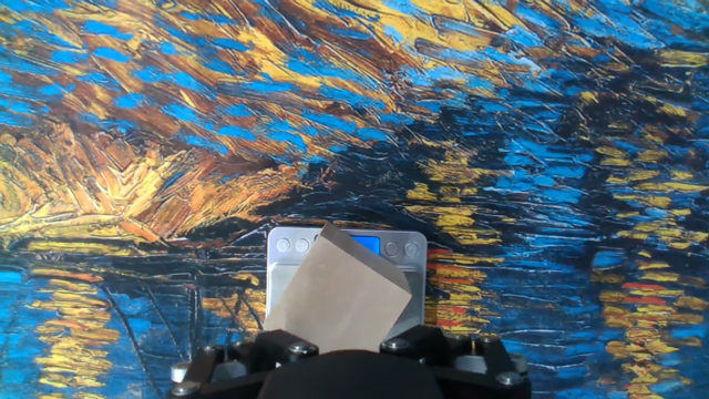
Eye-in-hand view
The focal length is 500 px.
What's the distance from my viewpoint to the spot at pixel (535, 44), in m? Tell me briefly. Close to 0.322 m.
Tell me how far into the scene the spot at pixel (497, 55) sits, measured from the camera. Give it in m. Tell me briefly. It's about 0.323 m away.
What depth does the camera see the spot at pixel (620, 326) at, in m? Tell me briefly. Somewhere near 0.335 m.
Checking: how far is the spot at pixel (607, 323) from my camera right now, in m? Tell me briefly. Roughly 0.335 m from the viewpoint.
Give the 3D distance separating the spot at pixel (235, 131) and the spot at pixel (535, 44). Give it in m. Tell me briefly. 0.202 m
Where along the depth axis is the spot at pixel (667, 206), counting from the camera, in m? Tell me briefly. Its depth is about 0.328 m.
